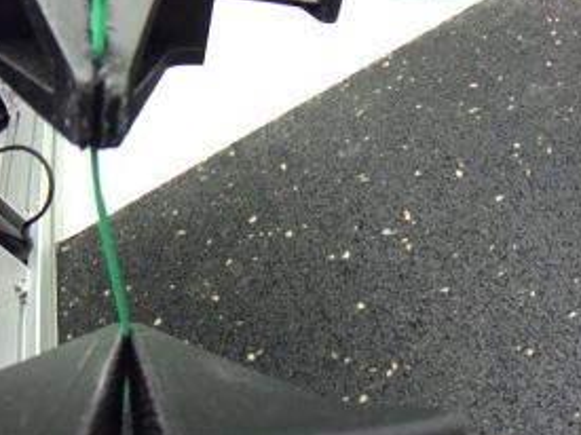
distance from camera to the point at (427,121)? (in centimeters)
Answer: 36.6 centimeters or so.
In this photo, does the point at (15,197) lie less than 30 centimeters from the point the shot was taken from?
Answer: no
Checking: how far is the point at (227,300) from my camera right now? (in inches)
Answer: Close to 13.2 inches.
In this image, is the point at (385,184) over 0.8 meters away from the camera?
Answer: no
